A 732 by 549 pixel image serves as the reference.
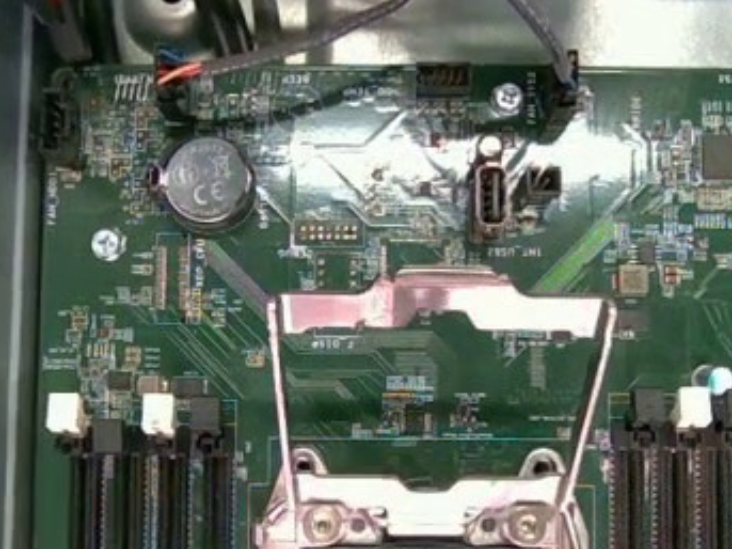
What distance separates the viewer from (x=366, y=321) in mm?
146

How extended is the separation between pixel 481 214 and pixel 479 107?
0.030 meters

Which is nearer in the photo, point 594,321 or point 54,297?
point 594,321

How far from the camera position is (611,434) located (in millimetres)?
191

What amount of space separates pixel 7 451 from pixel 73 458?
0.014m

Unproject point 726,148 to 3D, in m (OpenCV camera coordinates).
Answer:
(0.086, -0.030, 0.204)

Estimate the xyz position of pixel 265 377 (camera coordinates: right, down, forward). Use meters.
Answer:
(-0.023, 0.024, 0.197)

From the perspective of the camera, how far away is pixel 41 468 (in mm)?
191

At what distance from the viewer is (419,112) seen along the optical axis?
0.680 ft

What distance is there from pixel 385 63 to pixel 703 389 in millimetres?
112

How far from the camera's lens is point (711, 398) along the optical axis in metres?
0.182

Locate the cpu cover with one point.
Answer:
[447, 315]

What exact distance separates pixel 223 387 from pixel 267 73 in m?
0.076

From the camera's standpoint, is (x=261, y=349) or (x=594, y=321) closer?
(x=594, y=321)

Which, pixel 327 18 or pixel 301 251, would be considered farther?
pixel 327 18

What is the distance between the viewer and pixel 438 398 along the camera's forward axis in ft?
0.640

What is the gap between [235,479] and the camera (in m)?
0.192

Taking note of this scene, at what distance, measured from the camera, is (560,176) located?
0.646 feet
